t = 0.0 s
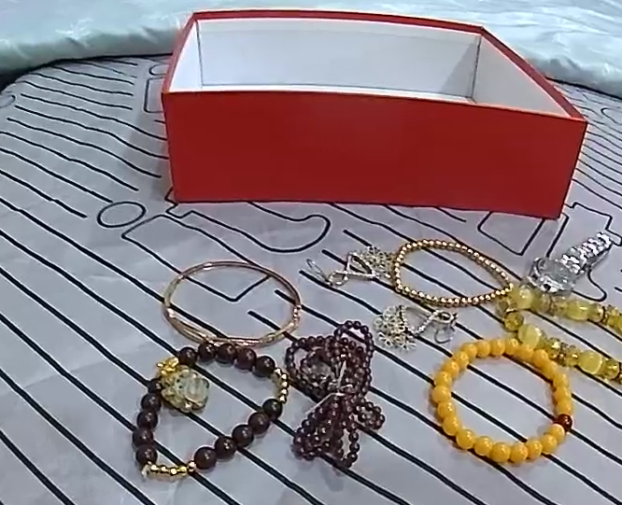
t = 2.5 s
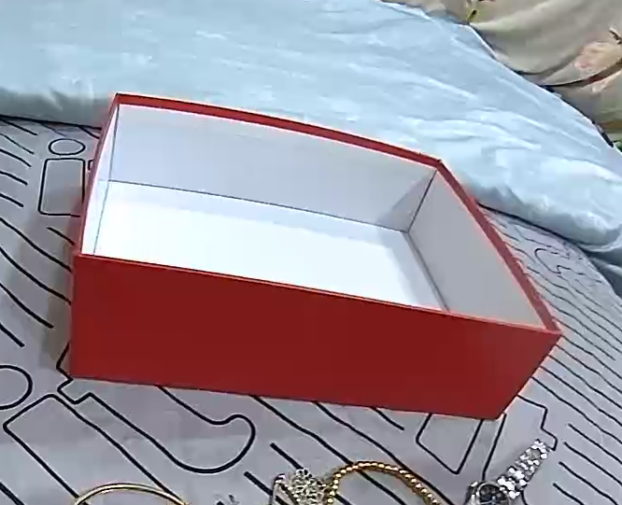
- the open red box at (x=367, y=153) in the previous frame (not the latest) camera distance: 30.1 cm
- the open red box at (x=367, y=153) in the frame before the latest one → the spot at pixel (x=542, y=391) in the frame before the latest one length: 14.7 cm
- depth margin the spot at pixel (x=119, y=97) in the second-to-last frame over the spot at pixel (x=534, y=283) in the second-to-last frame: 15.1 cm
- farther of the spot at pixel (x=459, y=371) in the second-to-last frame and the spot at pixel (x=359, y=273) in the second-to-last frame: the spot at pixel (x=359, y=273) in the second-to-last frame
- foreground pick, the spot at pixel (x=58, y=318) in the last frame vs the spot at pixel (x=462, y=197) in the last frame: the spot at pixel (x=58, y=318) in the last frame
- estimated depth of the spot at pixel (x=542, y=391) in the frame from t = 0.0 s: 22.9 cm
